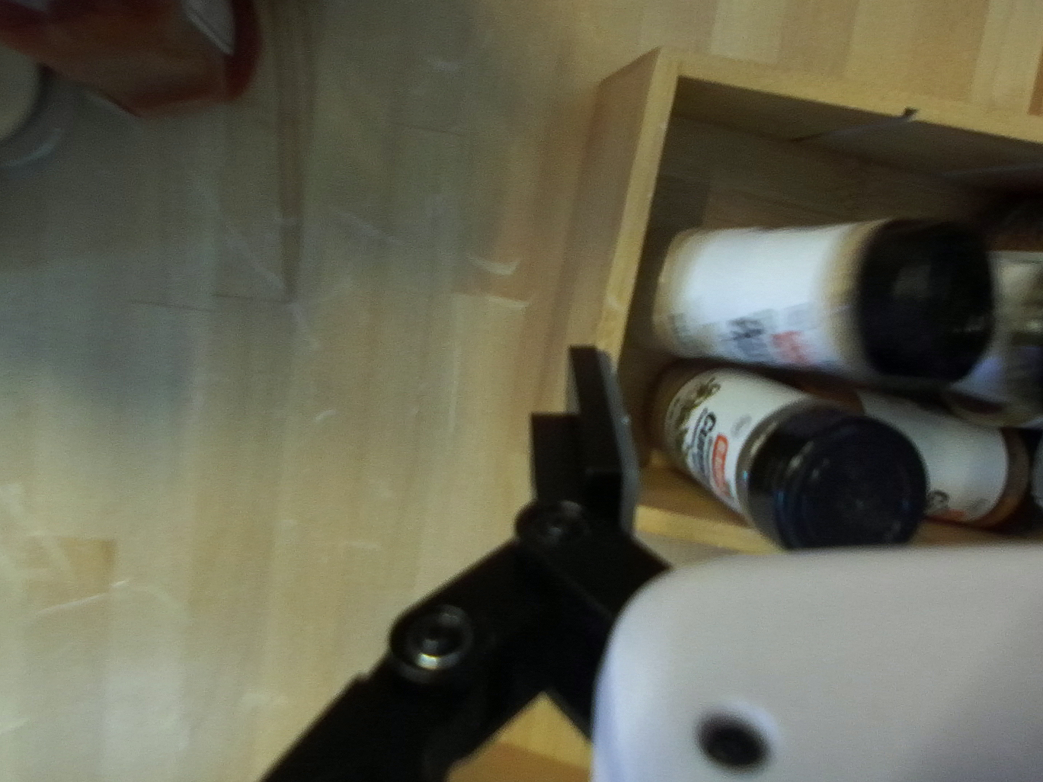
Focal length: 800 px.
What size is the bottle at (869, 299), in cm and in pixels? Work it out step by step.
True span ~ 10.1 cm
Endpoints: (655, 294), (991, 303)
Apparent span = sqrt((991 - 655)**2 + (303 - 294)**2) = 336 px
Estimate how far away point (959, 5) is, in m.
0.316
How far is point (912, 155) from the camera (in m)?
0.282
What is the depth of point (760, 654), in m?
0.080
